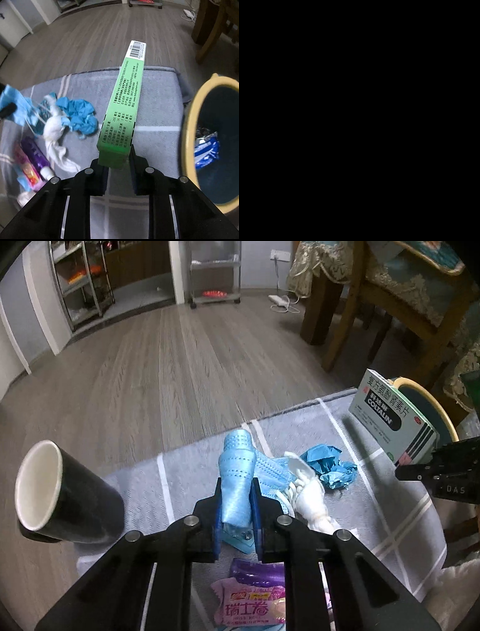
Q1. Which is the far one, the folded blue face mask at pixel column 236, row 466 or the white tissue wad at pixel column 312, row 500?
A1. the white tissue wad

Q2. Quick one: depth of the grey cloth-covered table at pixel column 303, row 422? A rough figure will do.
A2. 26 cm

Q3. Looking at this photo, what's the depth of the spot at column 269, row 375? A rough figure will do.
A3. 66 cm

